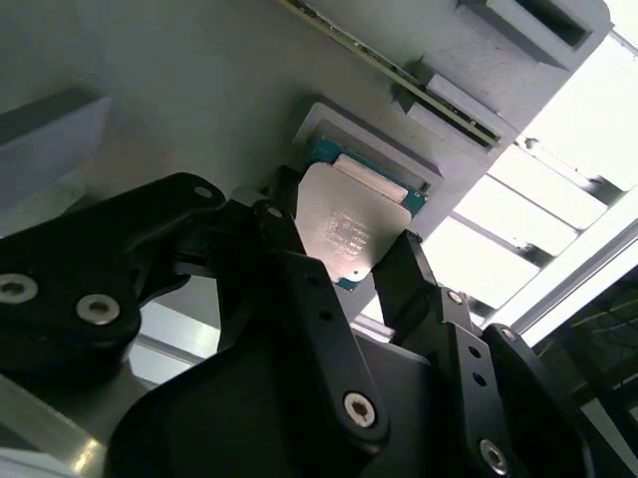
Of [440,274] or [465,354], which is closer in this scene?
[465,354]

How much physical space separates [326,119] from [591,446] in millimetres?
117

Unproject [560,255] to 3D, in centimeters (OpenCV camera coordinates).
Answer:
(11.8, 0.9, 18.9)

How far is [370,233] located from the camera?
14.5cm

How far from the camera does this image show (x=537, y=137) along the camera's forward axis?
160mm

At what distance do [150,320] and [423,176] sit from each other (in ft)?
0.547

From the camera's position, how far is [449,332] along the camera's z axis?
0.097 m

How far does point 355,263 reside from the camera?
152 mm

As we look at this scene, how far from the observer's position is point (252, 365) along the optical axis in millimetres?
70

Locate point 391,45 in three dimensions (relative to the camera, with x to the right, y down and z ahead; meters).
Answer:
(0.026, -0.067, 0.137)

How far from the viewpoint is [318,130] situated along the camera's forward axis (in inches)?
5.62

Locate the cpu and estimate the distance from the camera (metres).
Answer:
(344, 223), 0.143 metres

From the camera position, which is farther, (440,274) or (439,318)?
(440,274)

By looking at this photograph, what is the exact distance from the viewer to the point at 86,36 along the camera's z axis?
5.48 inches

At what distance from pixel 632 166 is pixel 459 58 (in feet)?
0.308

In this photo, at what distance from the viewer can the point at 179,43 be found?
5.48 inches

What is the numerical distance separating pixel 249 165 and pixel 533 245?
139 mm
